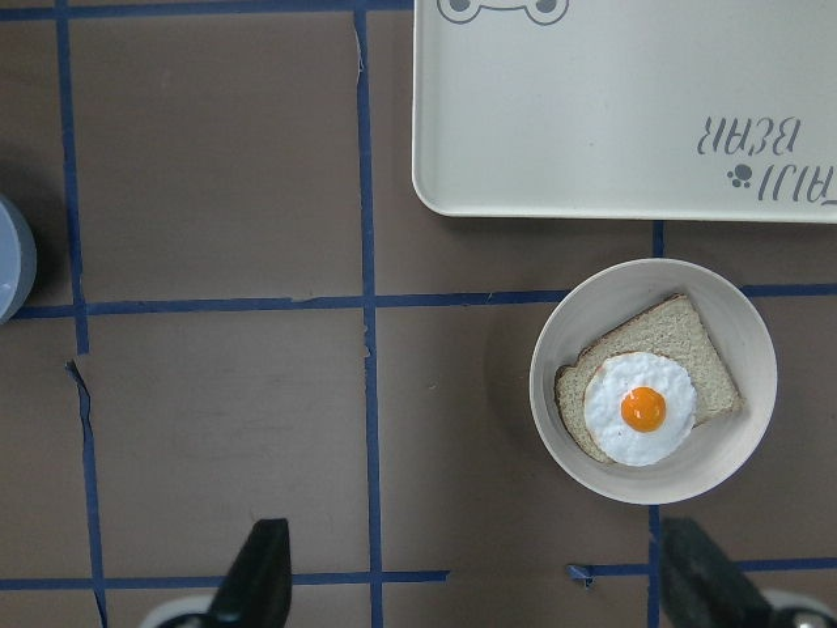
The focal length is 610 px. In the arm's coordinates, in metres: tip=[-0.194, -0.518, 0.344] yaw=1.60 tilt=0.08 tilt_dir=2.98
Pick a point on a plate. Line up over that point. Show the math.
Plate: pixel (615, 295)
Where the gripper would land: (434, 371)
Error right in the image ≈ 0.146 m
Error up in the image ≈ 0.060 m
Image right, in the arm's axes = (cos(yaw), sin(yaw)) = (cos(1.60), sin(1.60)) = (-0.029, 1.000)
Image up, in the arm's axes = (-sin(yaw), cos(yaw)) = (-1.000, -0.029)
Move = error right * image right + error up * image up = 0.146 * (-0.029, 1.000) + 0.060 * (-1.000, -0.029) = (-0.064, 0.144) m
New position = tip + move = (-0.194, -0.518) + (-0.064, 0.144) = (-0.258, -0.374) m
Length of the move = sqrt((-0.064)^2 + 0.144^2) = 0.158 m
Lined up to begin with (within 0.02 m)? 0.158 >= 0.02, so no
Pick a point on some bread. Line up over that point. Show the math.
Bread: pixel (670, 330)
Where the gripper would land: (434, 371)
Error right in the image ≈ 0.189 m
Error up in the image ≈ 0.030 m
Image right, in the arm's axes = (cos(yaw), sin(yaw)) = (cos(1.60), sin(1.60)) = (-0.029, 1.000)
Image up, in the arm's axes = (-sin(yaw), cos(yaw)) = (-1.000, -0.029)
Move = error right * image right + error up * image up = 0.189 * (-0.029, 1.000) + 0.030 * (-1.000, -0.029) = (-0.035, 0.188) m
New position = tip + move = (-0.194, -0.518) + (-0.035, 0.188) = (-0.229, -0.330) m
Length of the move = sqrt((-0.035)^2 + 0.188^2) = 0.191 m
Lined up to begin with (within 0.02 m)? 0.191 >= 0.02, so no
